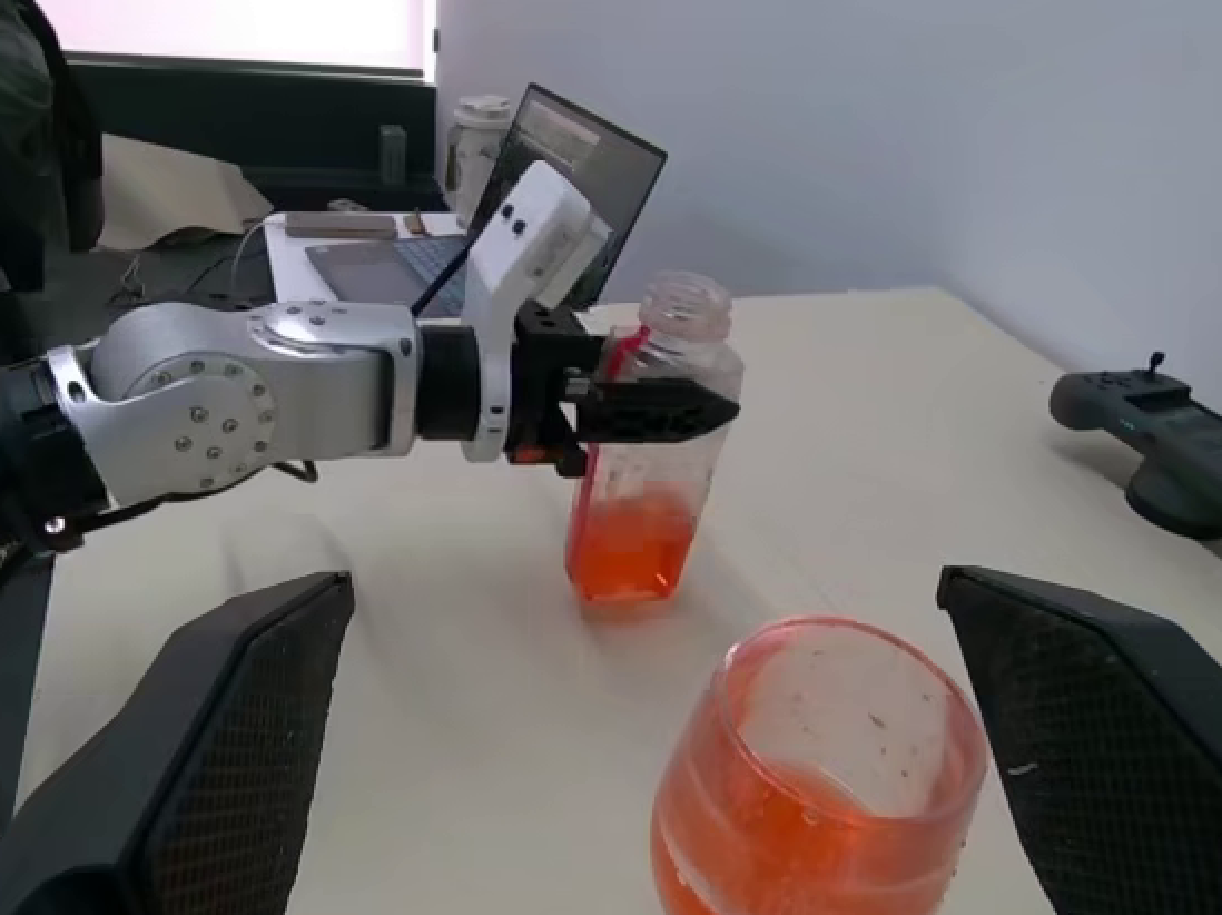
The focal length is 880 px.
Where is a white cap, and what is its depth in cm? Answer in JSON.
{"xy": [486, 114], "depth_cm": 114.2}
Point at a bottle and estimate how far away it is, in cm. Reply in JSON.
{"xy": [644, 495], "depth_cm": 39.8}
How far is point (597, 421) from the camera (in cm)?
35.3
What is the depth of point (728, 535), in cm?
51.1
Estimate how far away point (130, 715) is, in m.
0.068
